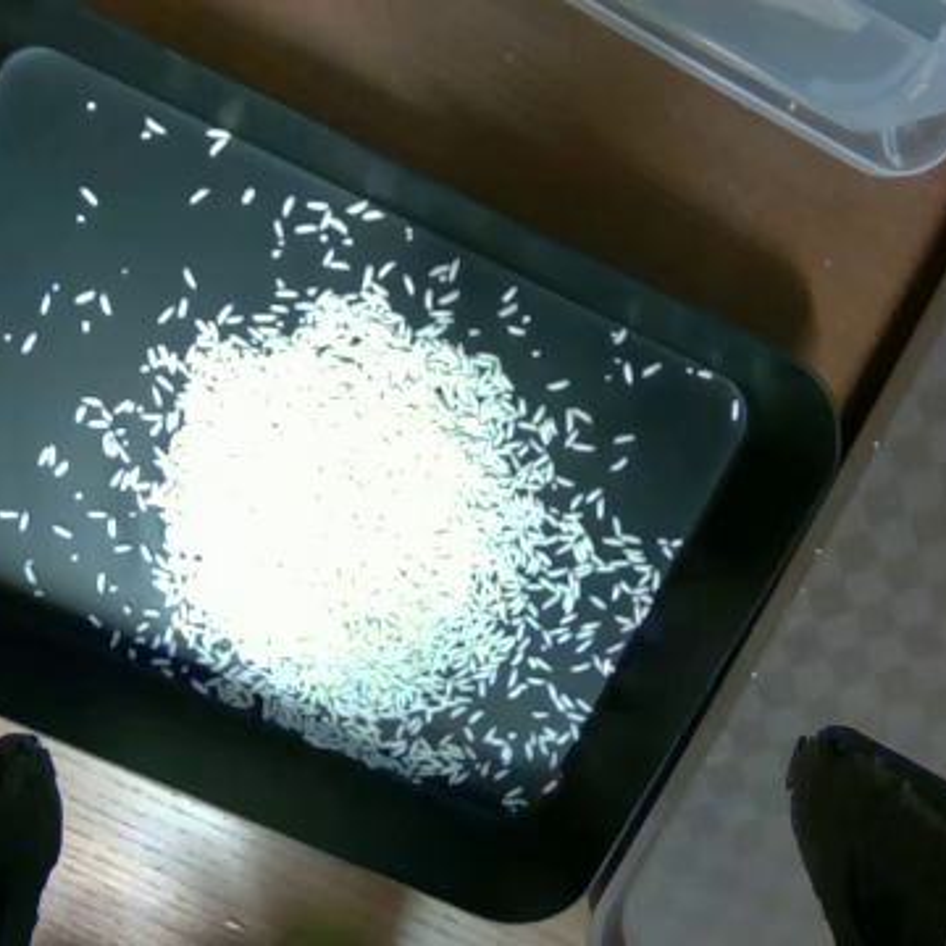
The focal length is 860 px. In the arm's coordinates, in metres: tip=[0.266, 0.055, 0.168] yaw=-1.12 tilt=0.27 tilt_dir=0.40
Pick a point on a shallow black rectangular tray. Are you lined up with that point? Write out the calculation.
Shallow black rectangular tray: at (503, 865)
Spot straight below the gripper: (408, 482)
Error right in the image ≈ 0.032 m
Error up in the image ≈ -0.124 m
Image right, in the arm's axes = (cos(yaw), sin(yaw)) = (cos(-1.12), sin(-1.12)) = (0.436, -0.900)
Image up, in the arm's axes = (-sin(yaw), cos(yaw)) = (0.900, 0.436)
Move = error right × image right + error up × image up = 0.032 × (0.436, -0.900) + (-0.124) × (0.900, 0.436) = (-0.098, -0.083) m
Target = tip + move = (0.266, 0.055) + (-0.098, -0.083) = (0.168, -0.028) m
Distance to move = √((-0.098)² + (-0.083)²) = 0.128 m
Lined up (within 0.02 m)? 0.128 ≥ 0.02, so no
